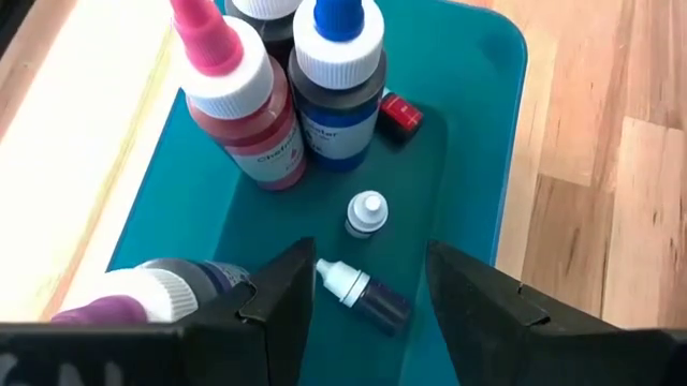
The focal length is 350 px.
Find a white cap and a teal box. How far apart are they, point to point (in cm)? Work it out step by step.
White cap: pixel (337, 63), depth ~ 10.1 cm
Teal box: pixel (204, 216), depth ~ 17.7 cm
Gap in the image plane ~ 8.5 cm
Depth gap = 17.7 - 10.1 = 7.6 cm
Straight-line distance = sqrt(gap in the image plane**2 + depth gap**2) = sqrt(8.5**2 + 7.6**2) = 11.4 cm
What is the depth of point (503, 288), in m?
0.073
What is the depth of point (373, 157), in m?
0.192
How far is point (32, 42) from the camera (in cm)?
20.4
